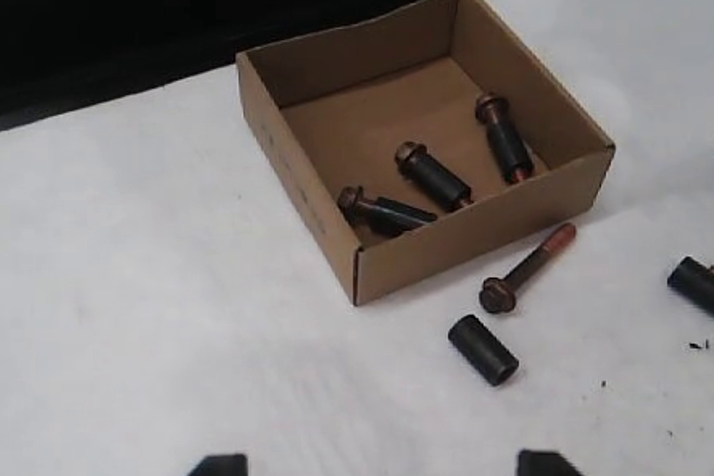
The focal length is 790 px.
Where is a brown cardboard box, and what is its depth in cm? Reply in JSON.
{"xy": [332, 99], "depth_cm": 48.7}
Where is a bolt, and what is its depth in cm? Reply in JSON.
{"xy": [497, 296], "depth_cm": 39.6}
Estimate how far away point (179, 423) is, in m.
0.369
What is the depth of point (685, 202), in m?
0.451
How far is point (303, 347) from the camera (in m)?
0.393
